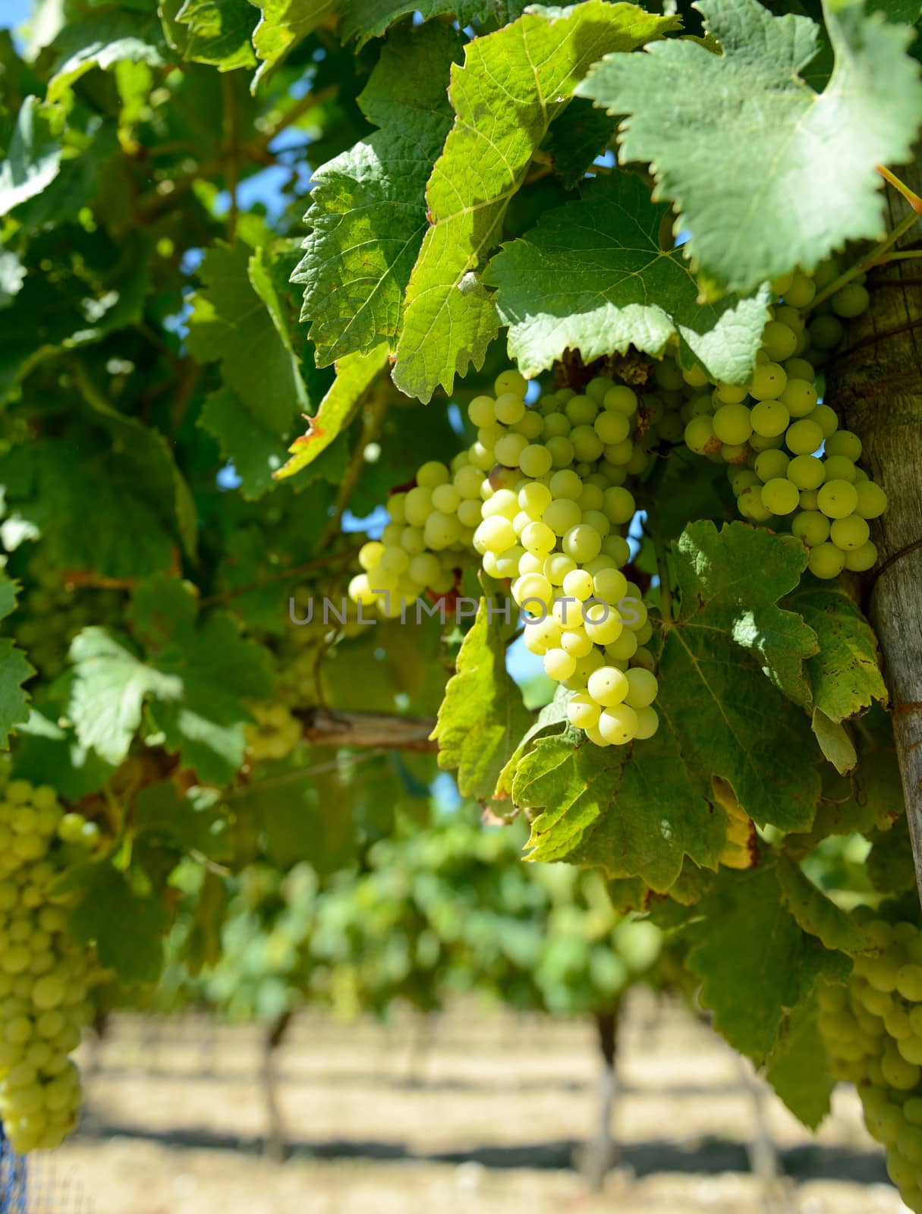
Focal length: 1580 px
width check, the bunch of green grapes @ <539, 542> vs 200 mm: is it wider
(Y/N) -> N
What's the biggest dimension of the grapevine leaf @ <377, 199> (mm)? -> About 125 mm, I think.
How far back from the lens is the bunch of green grapes @ <539, 542> (mm)? -> 546 mm, roughly.
